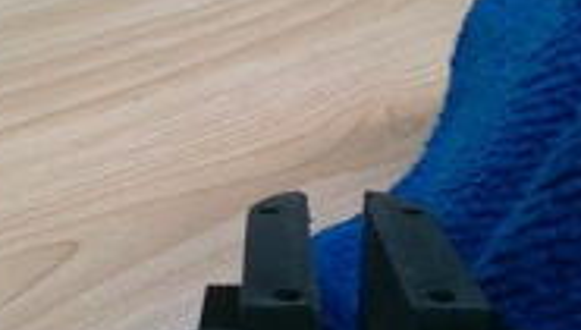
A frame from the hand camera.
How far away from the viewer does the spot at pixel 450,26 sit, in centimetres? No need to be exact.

It's 25 centimetres away.

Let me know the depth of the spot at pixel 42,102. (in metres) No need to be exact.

Looks like 0.21 metres.

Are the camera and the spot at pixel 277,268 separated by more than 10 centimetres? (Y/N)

N

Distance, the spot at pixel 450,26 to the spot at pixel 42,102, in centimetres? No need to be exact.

approx 15 centimetres

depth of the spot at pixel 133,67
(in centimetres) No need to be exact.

Somewhere near 22 centimetres.

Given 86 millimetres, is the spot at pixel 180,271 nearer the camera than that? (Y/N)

N

